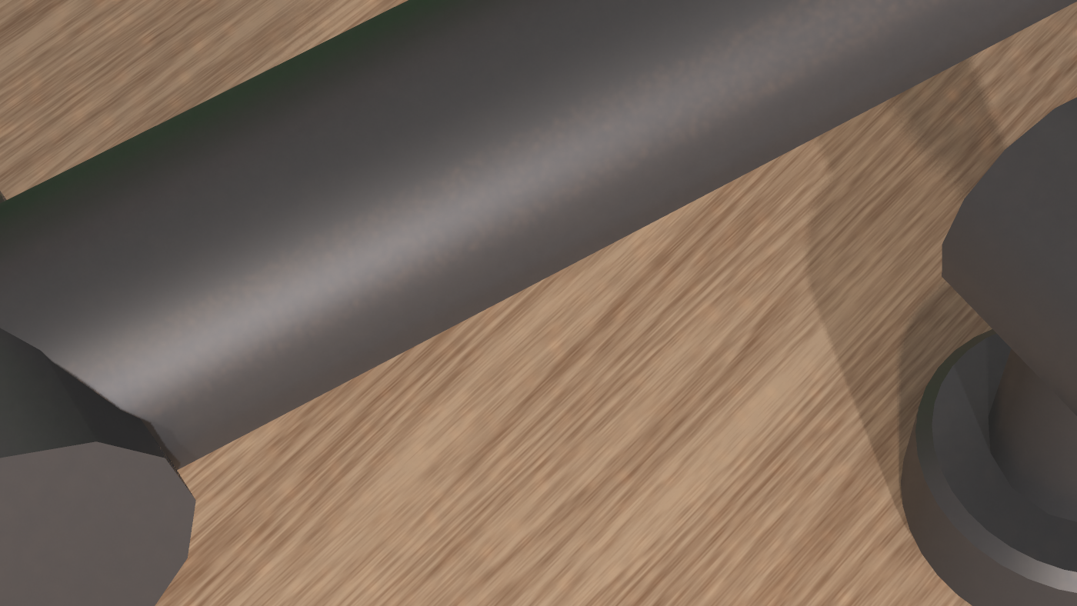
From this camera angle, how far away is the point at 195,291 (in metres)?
0.326

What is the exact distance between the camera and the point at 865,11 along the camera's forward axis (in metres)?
0.343

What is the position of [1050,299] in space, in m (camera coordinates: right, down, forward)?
(0.126, -0.001, 0.494)

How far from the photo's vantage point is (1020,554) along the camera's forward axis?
547mm

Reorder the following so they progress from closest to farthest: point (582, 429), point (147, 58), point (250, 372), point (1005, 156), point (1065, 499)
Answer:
point (250, 372)
point (1005, 156)
point (1065, 499)
point (582, 429)
point (147, 58)

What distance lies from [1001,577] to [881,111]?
0.201 metres

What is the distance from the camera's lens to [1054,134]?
0.499m

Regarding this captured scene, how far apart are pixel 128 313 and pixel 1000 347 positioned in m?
0.333

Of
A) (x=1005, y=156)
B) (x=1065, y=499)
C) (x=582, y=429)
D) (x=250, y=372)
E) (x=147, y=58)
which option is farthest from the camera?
(x=147, y=58)

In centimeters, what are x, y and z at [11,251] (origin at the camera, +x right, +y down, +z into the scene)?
(-8.6, -0.9, 32.9)

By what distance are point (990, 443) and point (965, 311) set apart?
0.273 feet

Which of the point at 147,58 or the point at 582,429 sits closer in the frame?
the point at 582,429

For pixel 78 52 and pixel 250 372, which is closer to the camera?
pixel 250 372

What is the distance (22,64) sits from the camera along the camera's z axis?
0.703 meters

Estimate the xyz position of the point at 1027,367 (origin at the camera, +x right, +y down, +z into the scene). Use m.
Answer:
(0.129, 0.017, 0.530)

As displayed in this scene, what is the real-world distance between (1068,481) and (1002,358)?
2.24 inches

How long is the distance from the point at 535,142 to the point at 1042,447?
0.834 ft

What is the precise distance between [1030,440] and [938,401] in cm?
4.2

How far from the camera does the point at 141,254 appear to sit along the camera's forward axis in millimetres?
326

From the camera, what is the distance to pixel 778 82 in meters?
0.343

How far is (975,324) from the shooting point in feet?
2.094

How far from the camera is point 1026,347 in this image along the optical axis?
0.510 metres

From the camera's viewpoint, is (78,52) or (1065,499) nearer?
(1065,499)
